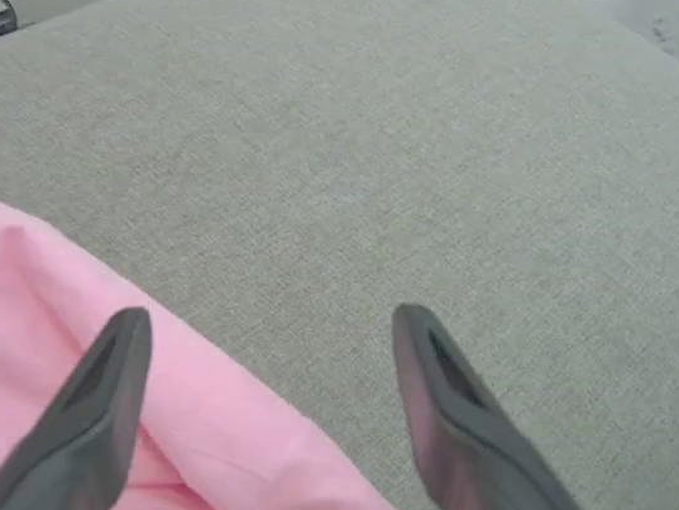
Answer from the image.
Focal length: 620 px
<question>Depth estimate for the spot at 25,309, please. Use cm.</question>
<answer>17.8 cm.</answer>
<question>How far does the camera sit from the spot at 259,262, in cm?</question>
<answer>28.2 cm.</answer>
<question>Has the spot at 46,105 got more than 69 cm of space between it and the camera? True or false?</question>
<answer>False.</answer>
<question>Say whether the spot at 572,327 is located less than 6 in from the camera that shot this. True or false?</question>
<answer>False.</answer>
